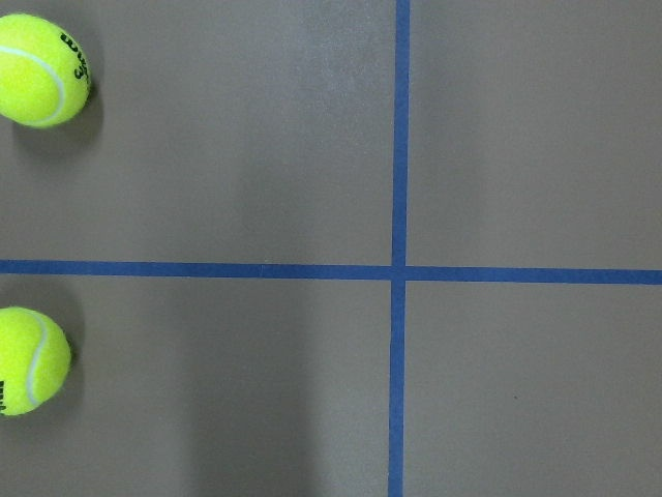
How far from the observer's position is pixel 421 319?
33.7 centimetres

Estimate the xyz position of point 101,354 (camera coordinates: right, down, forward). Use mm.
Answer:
(-165, 78, 343)

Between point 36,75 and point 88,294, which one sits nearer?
point 36,75

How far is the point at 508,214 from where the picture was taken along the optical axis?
1.104 feet

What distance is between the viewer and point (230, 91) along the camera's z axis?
13.60 inches

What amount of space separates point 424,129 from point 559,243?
0.406 feet

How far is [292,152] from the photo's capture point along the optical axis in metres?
0.343

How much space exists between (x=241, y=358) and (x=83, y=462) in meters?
0.137

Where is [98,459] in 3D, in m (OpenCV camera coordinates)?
(-0.167, 0.152, 0.341)

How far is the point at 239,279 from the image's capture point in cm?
34.2

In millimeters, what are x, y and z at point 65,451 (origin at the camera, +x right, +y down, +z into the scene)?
(-191, 148, 342)

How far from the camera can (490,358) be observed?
0.334 meters

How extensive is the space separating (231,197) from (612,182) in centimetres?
27.0

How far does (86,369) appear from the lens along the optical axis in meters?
0.343

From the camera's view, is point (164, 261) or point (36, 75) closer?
point (36, 75)

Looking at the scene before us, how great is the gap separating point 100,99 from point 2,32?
7.3cm

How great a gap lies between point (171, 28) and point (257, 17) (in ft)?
0.207

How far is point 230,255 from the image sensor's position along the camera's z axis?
343 millimetres

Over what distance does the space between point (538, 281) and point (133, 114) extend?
313mm

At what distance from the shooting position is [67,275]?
346 mm

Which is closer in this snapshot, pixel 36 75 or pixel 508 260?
pixel 36 75
